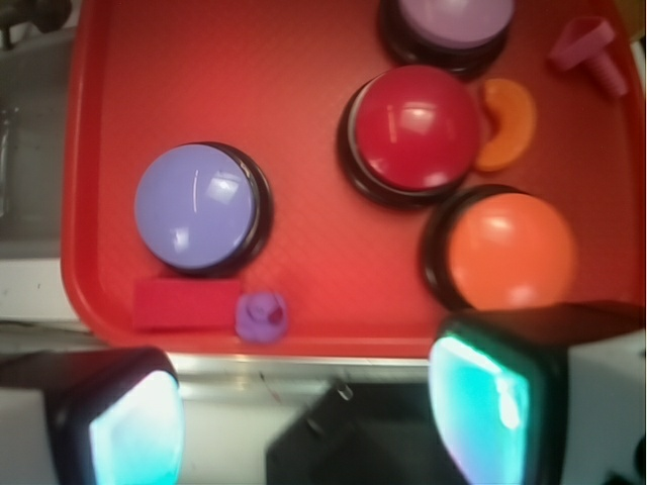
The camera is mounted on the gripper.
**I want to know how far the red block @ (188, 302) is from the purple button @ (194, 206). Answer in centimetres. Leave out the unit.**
5.7

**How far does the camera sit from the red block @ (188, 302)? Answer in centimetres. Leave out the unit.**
19.4

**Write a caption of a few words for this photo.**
Colourful buttons and toys on a red tray

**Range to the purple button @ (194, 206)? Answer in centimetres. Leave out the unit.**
18.2

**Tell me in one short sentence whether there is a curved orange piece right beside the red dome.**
Yes, a curved orange piece is right beside the red dome.

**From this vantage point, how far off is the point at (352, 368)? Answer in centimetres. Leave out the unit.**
20.0

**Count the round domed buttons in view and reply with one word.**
Four

